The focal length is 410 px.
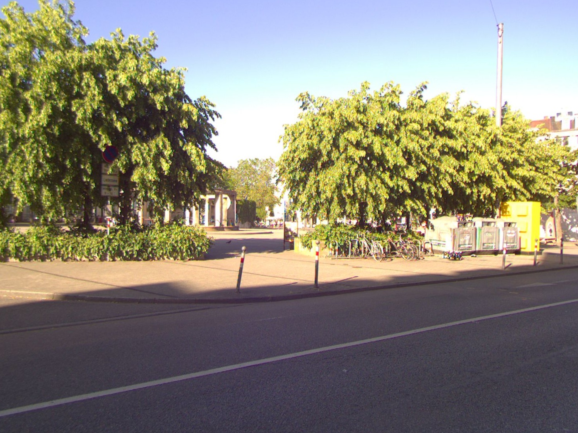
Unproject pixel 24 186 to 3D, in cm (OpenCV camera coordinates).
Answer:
(-806, -89, 1195)

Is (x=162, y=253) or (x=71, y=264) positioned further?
(x=162, y=253)

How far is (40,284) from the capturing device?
8.35 meters

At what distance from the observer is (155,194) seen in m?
13.8

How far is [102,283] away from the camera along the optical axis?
8819 mm

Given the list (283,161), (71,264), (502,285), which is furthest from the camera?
(283,161)

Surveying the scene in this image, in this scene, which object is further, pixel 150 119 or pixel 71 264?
pixel 150 119

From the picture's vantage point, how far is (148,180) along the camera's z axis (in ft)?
43.1

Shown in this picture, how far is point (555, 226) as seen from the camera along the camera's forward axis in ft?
127

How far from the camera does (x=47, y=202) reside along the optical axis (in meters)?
12.2

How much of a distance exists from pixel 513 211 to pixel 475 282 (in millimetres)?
11570

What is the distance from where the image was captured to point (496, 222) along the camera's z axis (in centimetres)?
1911

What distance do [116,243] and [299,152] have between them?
7471 millimetres

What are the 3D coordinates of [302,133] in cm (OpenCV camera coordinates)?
(52, -321, 1645)

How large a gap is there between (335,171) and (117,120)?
303 inches

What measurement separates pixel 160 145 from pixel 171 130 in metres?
1.15

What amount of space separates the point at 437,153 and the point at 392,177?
3034 millimetres

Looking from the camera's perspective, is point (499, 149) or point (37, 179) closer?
point (37, 179)

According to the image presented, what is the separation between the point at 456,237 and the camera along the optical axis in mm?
17472

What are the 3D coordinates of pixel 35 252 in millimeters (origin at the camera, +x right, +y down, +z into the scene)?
(-8053, 1113, 12494)

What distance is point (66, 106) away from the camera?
12279 mm

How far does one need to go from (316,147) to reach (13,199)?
10885 millimetres

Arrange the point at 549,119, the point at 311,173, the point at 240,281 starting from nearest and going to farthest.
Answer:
the point at 240,281 < the point at 311,173 < the point at 549,119
